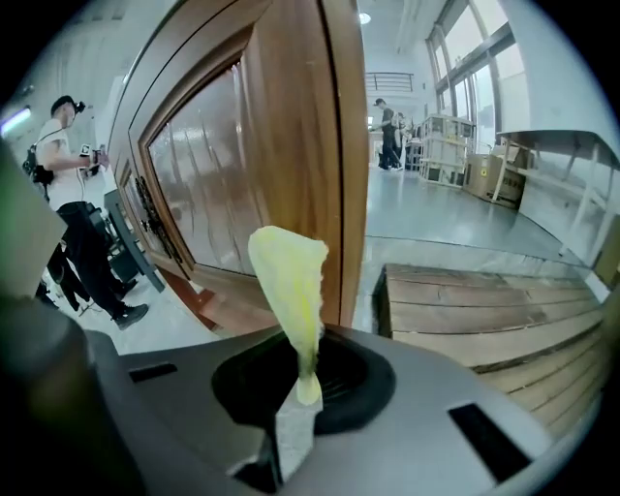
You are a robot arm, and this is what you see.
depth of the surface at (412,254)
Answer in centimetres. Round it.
46 cm
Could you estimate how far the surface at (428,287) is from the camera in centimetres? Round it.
38 cm
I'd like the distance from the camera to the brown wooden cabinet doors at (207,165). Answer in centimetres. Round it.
9 cm
